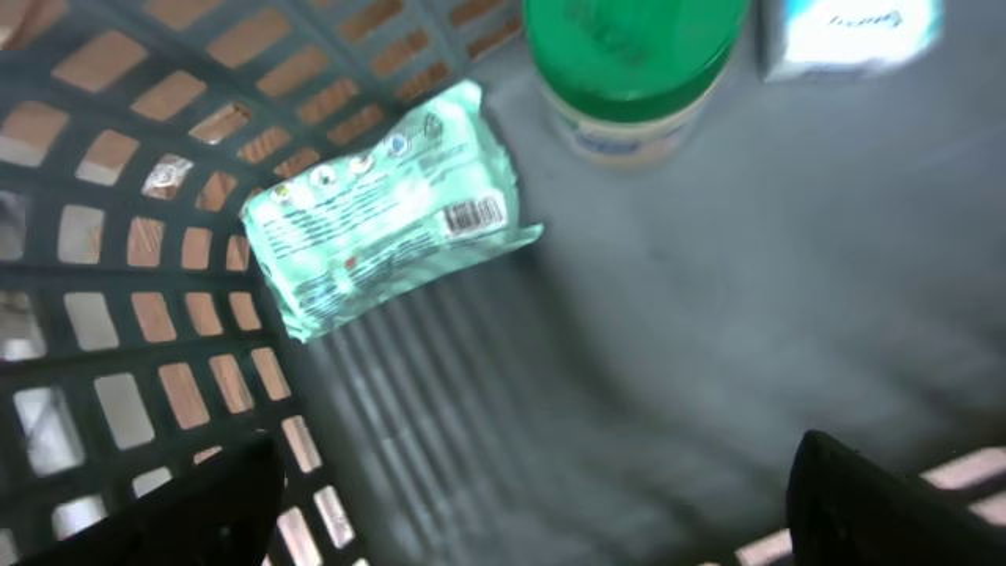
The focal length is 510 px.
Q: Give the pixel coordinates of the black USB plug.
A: black USB plug not visible
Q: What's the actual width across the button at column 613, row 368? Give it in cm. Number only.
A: button not found
